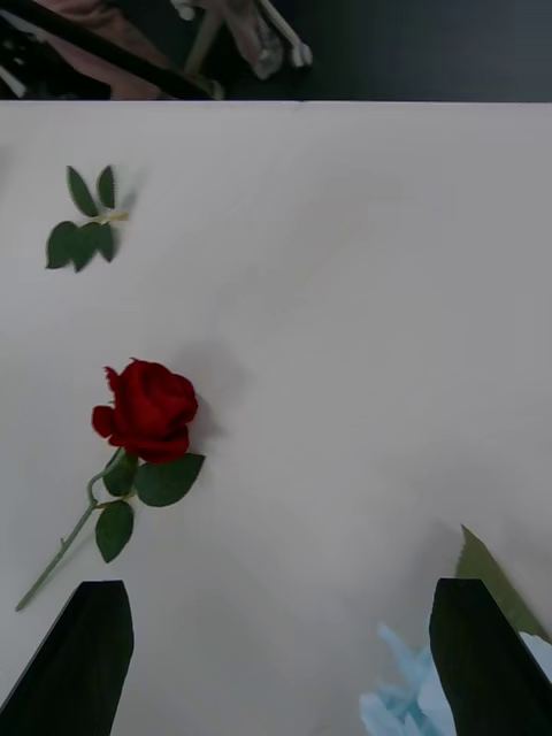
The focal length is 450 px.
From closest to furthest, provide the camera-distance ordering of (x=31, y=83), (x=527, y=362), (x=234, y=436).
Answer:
(x=527, y=362) → (x=234, y=436) → (x=31, y=83)

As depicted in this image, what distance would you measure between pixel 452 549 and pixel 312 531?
94 millimetres

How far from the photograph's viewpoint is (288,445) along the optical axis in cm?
34.2

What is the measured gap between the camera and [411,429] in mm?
300

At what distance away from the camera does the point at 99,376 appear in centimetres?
46.2

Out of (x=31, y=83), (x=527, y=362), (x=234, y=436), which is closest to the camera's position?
(x=527, y=362)

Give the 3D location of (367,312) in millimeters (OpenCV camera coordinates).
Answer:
(71, -42, 330)

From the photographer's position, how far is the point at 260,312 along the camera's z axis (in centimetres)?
37.7

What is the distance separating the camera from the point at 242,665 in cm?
32.8

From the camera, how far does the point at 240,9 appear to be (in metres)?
1.278

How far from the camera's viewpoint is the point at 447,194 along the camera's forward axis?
0.315m

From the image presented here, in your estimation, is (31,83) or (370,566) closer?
(370,566)

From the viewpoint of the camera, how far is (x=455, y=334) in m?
0.296

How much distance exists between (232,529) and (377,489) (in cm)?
12.1

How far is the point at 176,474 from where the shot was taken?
385mm

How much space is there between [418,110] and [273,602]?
38.0 cm

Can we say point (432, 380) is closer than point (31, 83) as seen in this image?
Yes

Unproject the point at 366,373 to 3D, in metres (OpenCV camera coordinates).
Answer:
(0.068, 0.003, 0.322)

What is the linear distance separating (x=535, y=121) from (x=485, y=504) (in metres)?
0.250

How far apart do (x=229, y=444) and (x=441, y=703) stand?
0.714ft

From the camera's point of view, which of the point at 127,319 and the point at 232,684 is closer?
the point at 232,684

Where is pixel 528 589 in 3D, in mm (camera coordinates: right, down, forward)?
(146, 124, 252)

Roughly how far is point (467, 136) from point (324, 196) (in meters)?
0.110
